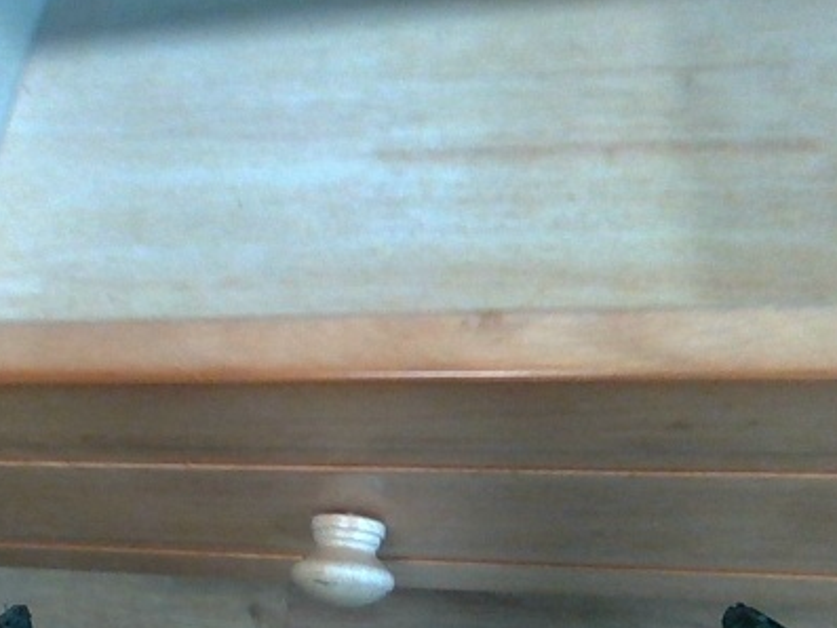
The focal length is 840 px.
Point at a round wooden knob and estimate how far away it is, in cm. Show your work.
Pixel: (342, 572)
Opposite edges: (342, 515), (342, 605)
Size in the image = 605 - 515 = 90 px
True size ≈ 2.1 cm
Depth = focal length · true size / size in the image = 840 · 2.1 / 90 = 19.6 cm
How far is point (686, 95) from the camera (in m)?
0.283
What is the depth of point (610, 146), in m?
0.281
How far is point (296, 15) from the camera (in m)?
0.340
